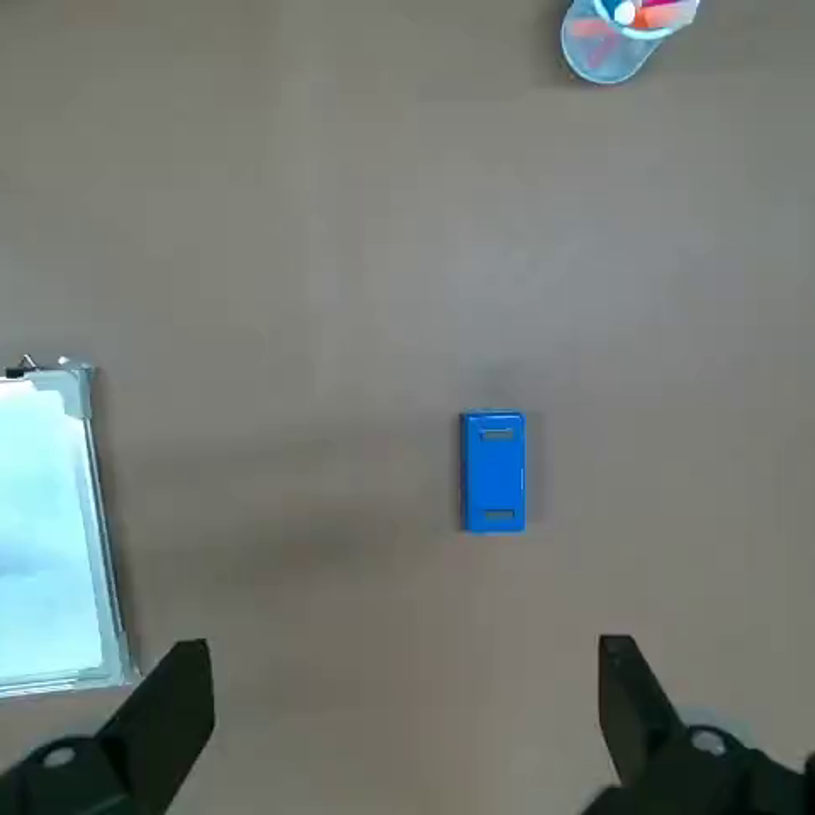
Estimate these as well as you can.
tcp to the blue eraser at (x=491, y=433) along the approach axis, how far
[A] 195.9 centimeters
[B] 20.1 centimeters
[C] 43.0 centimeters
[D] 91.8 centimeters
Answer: [C] 43.0 centimeters
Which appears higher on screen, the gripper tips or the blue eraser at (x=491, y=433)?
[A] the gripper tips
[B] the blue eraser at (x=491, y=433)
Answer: [B] the blue eraser at (x=491, y=433)
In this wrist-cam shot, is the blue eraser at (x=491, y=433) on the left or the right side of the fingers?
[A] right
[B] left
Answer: [A] right
